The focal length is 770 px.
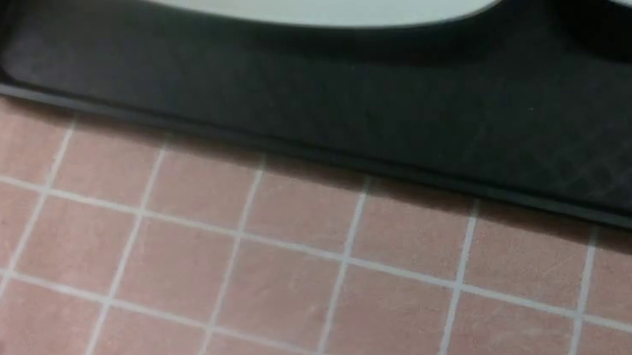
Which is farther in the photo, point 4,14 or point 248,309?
point 4,14

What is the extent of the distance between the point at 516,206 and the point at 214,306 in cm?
13.4

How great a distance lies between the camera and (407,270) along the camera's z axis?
319 millimetres

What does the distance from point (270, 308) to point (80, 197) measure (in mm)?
105

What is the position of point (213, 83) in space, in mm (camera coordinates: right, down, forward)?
(-47, -44, 363)

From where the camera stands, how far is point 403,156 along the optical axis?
329 mm

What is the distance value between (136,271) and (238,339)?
57 mm

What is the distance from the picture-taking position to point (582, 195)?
0.995 feet

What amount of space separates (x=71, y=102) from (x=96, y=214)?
54mm

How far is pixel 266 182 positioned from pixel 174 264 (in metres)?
0.053

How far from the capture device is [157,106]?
368 mm

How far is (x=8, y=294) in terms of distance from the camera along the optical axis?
0.363 m

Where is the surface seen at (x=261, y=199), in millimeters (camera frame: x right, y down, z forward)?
(-24, 10, 344)

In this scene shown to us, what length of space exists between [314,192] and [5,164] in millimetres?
149

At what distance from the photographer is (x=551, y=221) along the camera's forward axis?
1.006 ft

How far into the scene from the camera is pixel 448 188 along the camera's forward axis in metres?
0.315

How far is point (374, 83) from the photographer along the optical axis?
34.1 cm

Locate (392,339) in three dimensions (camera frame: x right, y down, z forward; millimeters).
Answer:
(31, 65, 314)

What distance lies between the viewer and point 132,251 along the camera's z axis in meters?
0.355

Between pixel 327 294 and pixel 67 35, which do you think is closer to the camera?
pixel 327 294
